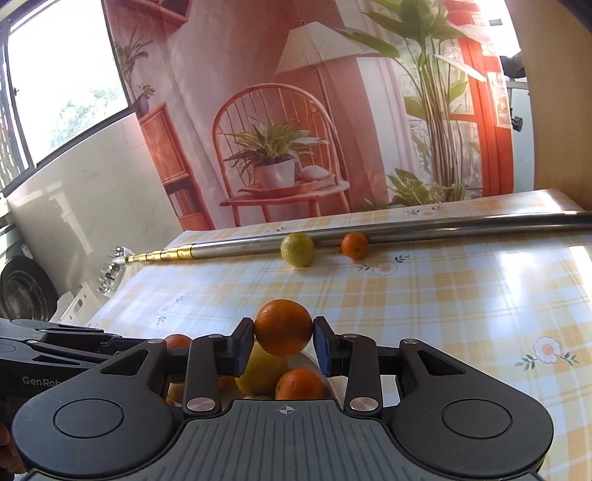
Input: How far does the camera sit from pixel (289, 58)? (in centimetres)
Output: about 60.4cm
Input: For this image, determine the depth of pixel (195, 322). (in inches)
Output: about 13.7in
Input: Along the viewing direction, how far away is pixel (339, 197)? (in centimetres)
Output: about 80.9cm
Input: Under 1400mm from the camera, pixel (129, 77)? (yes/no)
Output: yes
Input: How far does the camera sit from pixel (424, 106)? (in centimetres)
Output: about 55.3cm
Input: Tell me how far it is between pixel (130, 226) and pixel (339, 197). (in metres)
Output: about 1.059m
